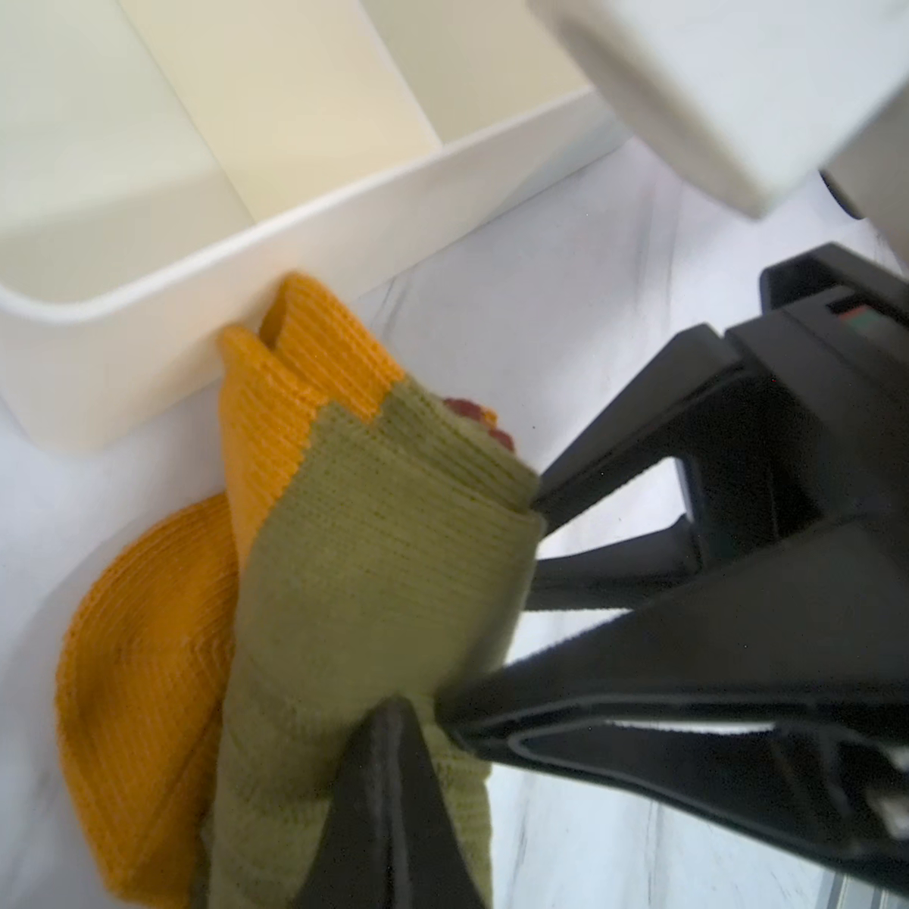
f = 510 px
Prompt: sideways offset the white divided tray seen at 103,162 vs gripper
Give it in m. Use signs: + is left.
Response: 0.067

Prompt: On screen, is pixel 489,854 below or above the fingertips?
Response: below

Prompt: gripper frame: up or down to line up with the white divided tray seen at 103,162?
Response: up

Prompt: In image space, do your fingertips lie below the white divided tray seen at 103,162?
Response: yes

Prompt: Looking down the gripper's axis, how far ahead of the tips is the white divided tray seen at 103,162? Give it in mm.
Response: 78

